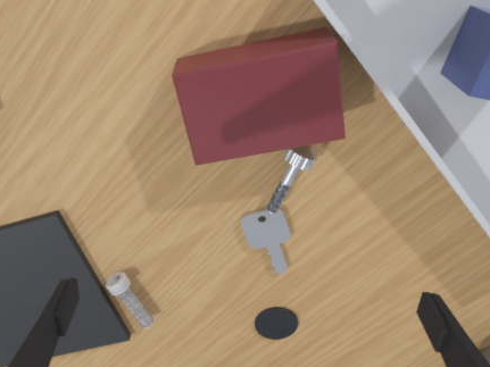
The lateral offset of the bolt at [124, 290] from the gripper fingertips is 6.1 cm to the left.
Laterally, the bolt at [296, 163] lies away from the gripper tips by 2.5 cm to the right.
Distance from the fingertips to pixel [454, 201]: 14.7 cm.
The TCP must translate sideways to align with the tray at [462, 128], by 9.9 cm to the right.
